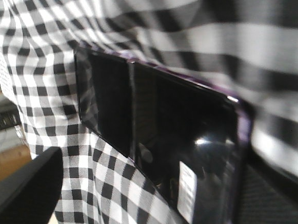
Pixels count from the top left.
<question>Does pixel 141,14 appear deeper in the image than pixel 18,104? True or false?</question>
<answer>false</answer>
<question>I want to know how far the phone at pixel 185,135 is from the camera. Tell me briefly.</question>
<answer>The phone at pixel 185,135 sits about 122 mm away.</answer>
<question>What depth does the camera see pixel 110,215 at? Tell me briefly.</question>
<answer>Looks like 189 mm.</answer>
